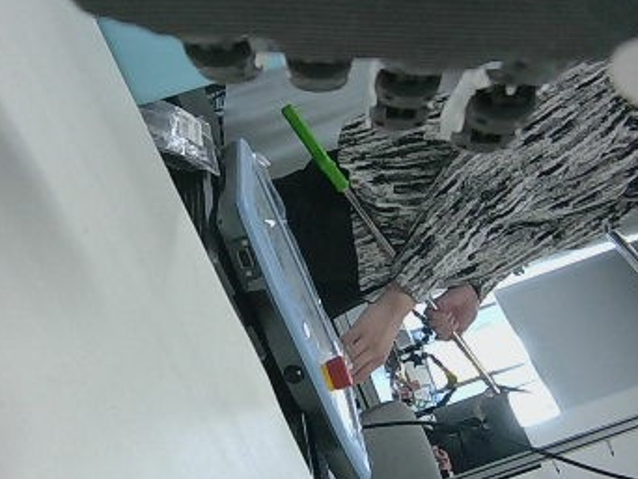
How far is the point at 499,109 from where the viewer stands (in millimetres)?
204

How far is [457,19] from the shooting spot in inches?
3.63

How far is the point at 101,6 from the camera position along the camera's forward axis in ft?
0.319

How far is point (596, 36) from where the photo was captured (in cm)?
8.9

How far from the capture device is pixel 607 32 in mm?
88

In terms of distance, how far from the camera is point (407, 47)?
0.098 metres

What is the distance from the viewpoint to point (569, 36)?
9.1 centimetres
